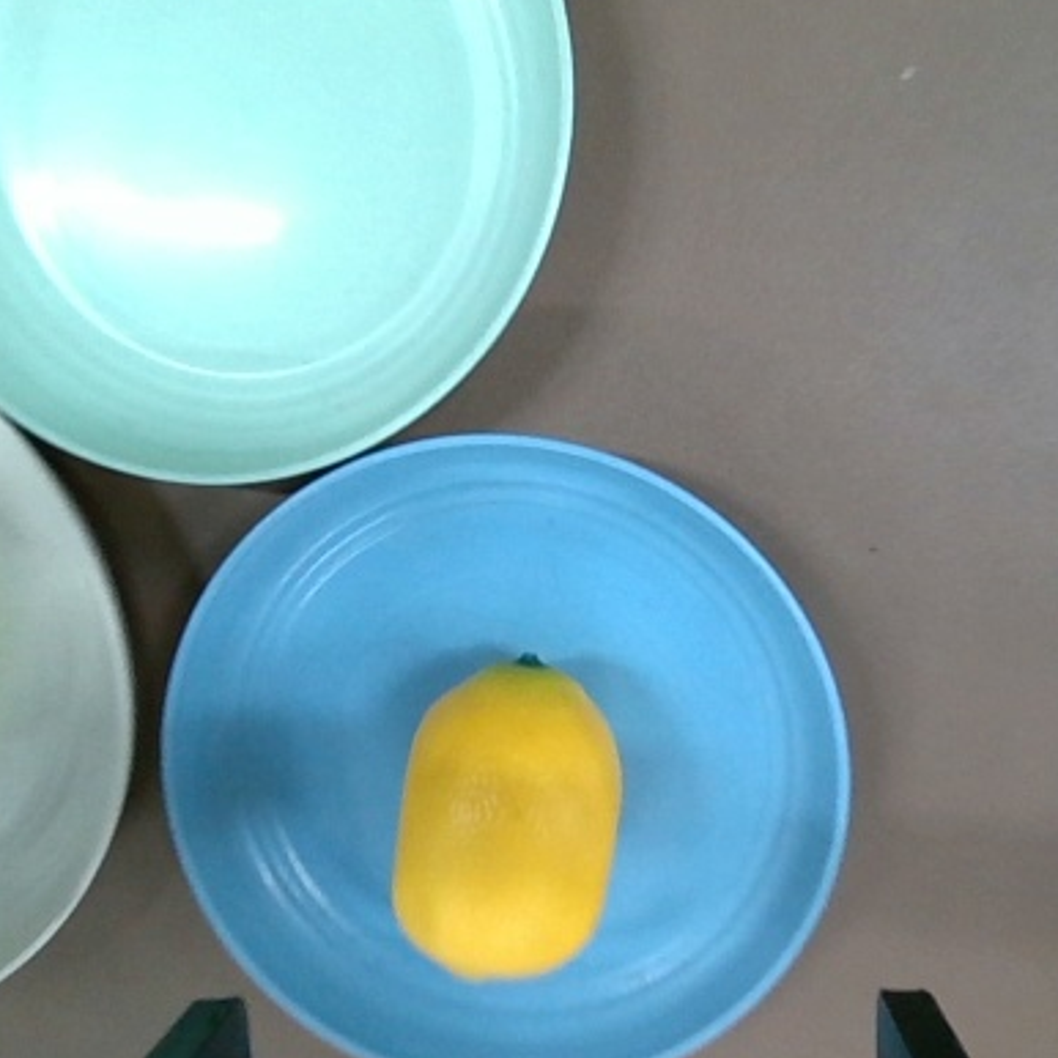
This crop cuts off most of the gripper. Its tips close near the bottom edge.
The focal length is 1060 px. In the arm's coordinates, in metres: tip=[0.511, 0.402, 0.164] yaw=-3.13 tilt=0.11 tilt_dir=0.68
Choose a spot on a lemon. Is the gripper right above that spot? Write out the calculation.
Lemon: pixel (513, 766)
Where the gripper would land: (636, 733)
Error right in the picture ≈ -0.028 m
Error up in the picture ≈ 0.005 m (measured in the arm's xy plane; from this camera angle, the point appears below the landing spot)
Picture right, in the arm's axes = (cos(yaw), sin(yaw)) = (cos(-3.13), sin(-3.13)) = (-1.000, -0.012)
Picture up, in the arm's axes = (-sin(yaw), cos(yaw)) = (0.012, -1.000)
Move = error right × picture right + error up × picture up = -0.028 × (-1.000, -0.012) + 0.005 × (0.012, -1.000) = (0.028, -0.005) m
Goal = tip + move = (0.511, 0.402) + (0.028, -0.005) = (0.539, 0.397) m
Distance to move = √(0.028² + (-0.005)²) = 0.028 m
Lined up (within 0.02 m)? 0.028 ≥ 0.02, so no
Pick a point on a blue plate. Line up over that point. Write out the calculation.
Blue plate: pixel (437, 560)
Where the gripper would land: (636, 733)
Error right in the picture ≈ -0.057 m
Error up in the picture ≈ 0.052 m
Picture right, in the arm's axes = (cos(yaw), sin(yaw)) = (cos(-3.13), sin(-3.13)) = (-1.000, -0.012)
Picture up, in the arm's axes = (-sin(yaw), cos(yaw)) = (0.012, -1.000)
Move = error right × picture right + error up × picture up = -0.057 × (-1.000, -0.012) + 0.052 × (0.012, -1.000) = (0.058, -0.051) m
Goal = tip + move = (0.511, 0.402) + (0.058, -0.051) = (0.569, 0.351) m
Distance to move = √(0.058² + (-0.051)²) = 0.077 m
Already lined up (within 0.02 m)? 0.077 ≥ 0.02, so no
